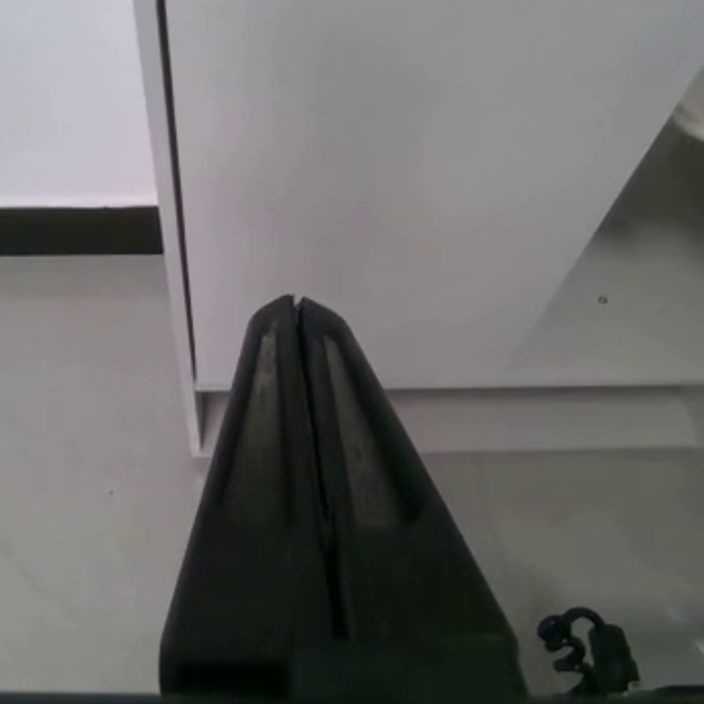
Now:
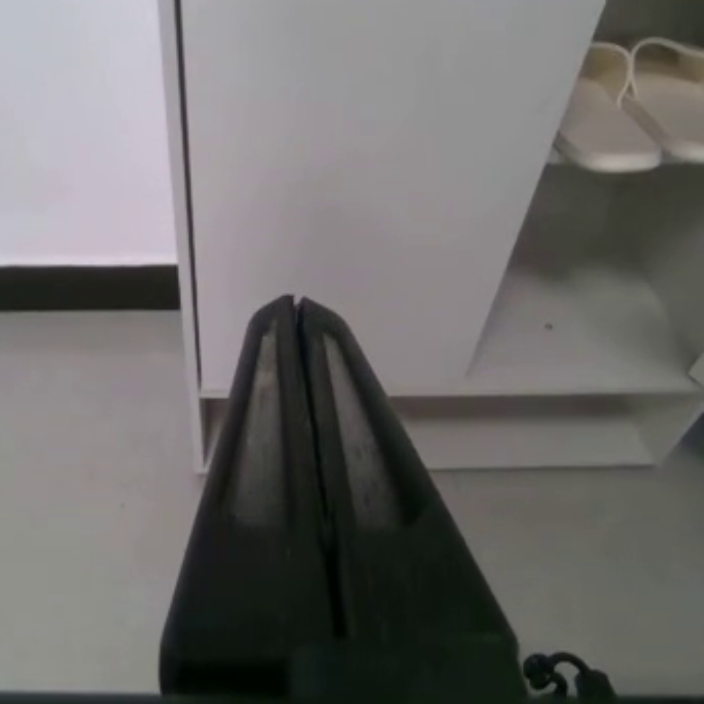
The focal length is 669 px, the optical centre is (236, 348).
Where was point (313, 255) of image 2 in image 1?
[335, 246]
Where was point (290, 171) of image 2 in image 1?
[311, 148]
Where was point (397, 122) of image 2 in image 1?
[461, 86]
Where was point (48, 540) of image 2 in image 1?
[27, 535]
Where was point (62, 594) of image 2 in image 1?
[44, 598]
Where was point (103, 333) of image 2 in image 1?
[85, 284]
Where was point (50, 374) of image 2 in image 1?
[25, 335]
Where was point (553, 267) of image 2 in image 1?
[612, 225]
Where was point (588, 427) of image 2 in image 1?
[630, 404]
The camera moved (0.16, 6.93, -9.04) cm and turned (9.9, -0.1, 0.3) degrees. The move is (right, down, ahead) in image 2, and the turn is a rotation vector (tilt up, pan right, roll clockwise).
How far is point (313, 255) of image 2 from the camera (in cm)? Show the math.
In image 1: (335, 246)
Lens distortion: small
Without the rotation = (335, 246) rotated by (-9.9, 0.1, -0.3) degrees = (335, 362)
Shift in y = 362 - 255 = 107 px
Pixels from centre = 362 - 348 = 14 px
Depth = (focal length × move down - pixels from centre × move ahead) / shift = (669 × 6.93 - 14 × (-9.04)) / 107 = (4636.17 - (-126.56)) / 107 = 4762.73 / 107 = 44.5 cm
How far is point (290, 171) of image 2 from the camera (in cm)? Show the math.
In image 1: (311, 148)
Lens distortion: small
Without the rotation = (311, 148) rotated by (-9.9, 0.1, -0.3) degrees = (309, 268)
Shift in y = 268 - 171 = 97 px
Pixels from centre = 268 - 348 = -80 px
Depth = (focal length × move down - pixels from centre × move ahead) / shift = (669 × 6.93 - (-80) × (-9.04)) / 97 = (4636.17 - 723.2) / 97 = 3912.97 / 97 = 40.3 cm
